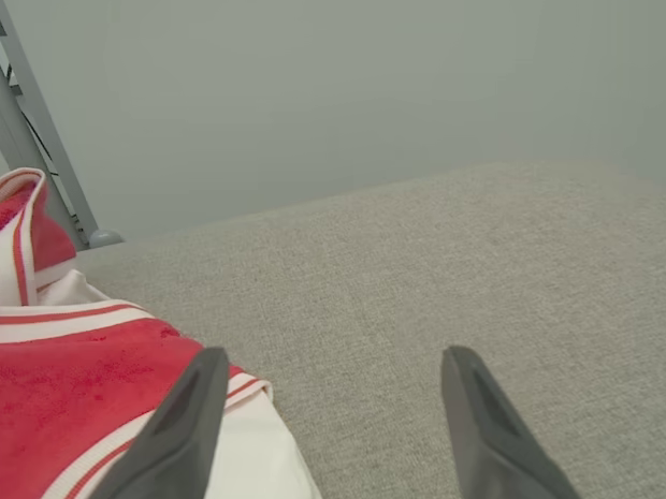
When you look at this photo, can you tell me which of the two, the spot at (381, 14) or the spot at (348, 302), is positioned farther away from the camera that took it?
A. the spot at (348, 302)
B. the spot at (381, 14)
B
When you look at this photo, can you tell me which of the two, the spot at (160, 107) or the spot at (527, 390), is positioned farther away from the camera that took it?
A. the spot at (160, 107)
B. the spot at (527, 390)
A
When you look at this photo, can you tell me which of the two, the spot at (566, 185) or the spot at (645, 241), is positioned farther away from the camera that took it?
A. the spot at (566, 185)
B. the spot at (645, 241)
A
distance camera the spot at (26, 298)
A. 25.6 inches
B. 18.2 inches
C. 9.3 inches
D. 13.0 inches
C
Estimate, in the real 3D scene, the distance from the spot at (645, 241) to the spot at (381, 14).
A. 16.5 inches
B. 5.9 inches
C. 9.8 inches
A
